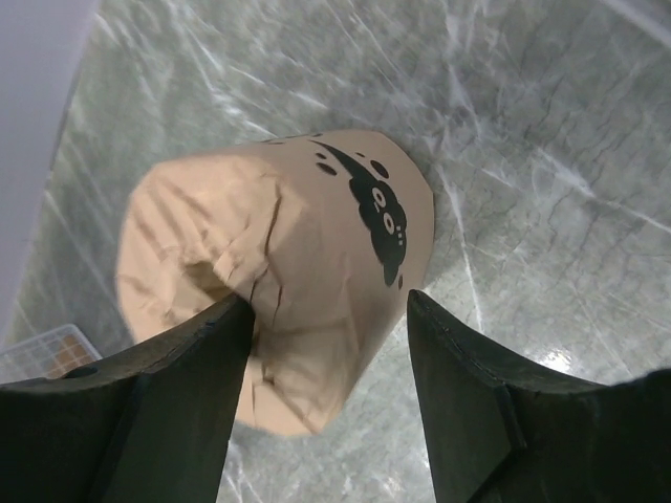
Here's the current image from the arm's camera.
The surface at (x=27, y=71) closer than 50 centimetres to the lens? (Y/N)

Y.

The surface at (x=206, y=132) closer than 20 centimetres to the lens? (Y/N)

N.

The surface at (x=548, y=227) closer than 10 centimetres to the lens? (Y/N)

N.

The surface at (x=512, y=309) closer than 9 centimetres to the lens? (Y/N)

N.

